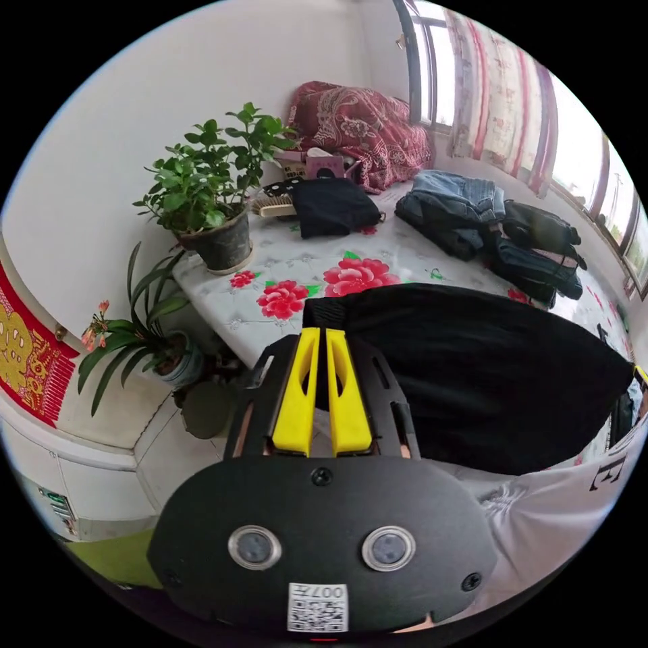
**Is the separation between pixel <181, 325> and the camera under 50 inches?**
yes

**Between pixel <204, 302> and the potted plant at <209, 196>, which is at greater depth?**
Pixel <204, 302>, I'd say.

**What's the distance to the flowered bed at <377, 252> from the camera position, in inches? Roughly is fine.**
Around 22 inches.

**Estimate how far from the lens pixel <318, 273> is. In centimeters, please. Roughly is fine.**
52 centimeters.

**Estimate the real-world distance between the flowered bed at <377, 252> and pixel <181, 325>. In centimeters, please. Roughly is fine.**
Looks like 104 centimeters.

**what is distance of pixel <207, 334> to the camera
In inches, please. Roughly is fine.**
The depth is 39 inches.

